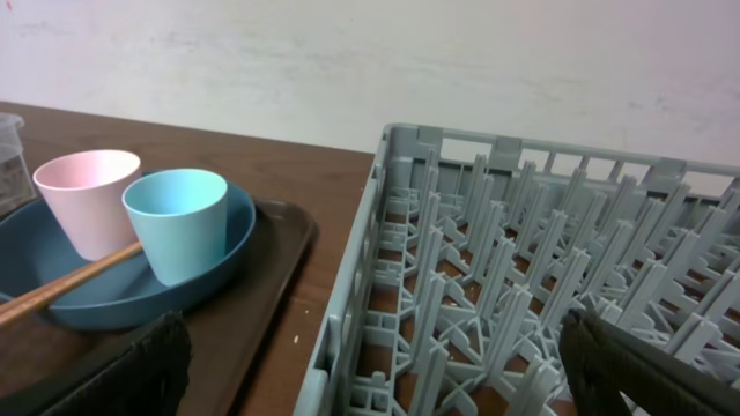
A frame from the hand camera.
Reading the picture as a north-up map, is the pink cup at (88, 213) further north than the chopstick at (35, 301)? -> Yes.
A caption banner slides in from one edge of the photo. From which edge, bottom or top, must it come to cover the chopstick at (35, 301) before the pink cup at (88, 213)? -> Bottom.
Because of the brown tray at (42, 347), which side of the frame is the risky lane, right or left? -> Left.
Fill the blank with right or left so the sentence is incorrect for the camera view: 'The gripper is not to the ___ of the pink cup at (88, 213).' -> Right.
